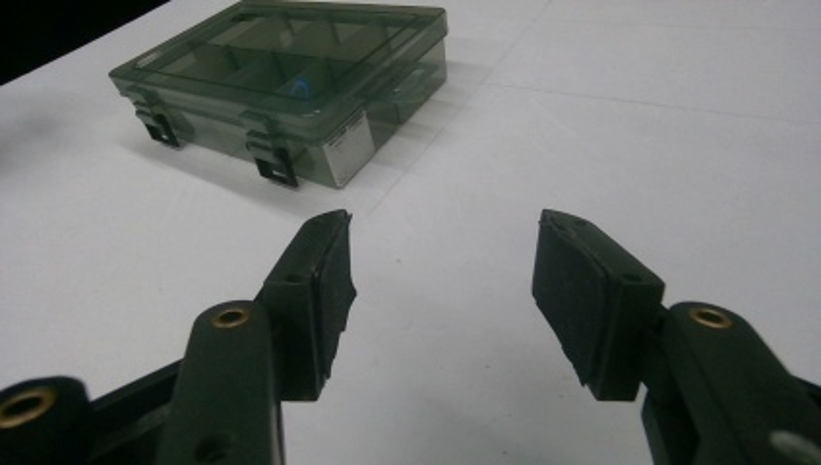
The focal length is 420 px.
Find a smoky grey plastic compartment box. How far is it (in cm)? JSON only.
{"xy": [260, 55], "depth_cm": 28.7}
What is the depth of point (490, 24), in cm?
34.5
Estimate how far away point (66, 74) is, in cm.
43.9
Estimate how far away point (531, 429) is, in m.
0.14
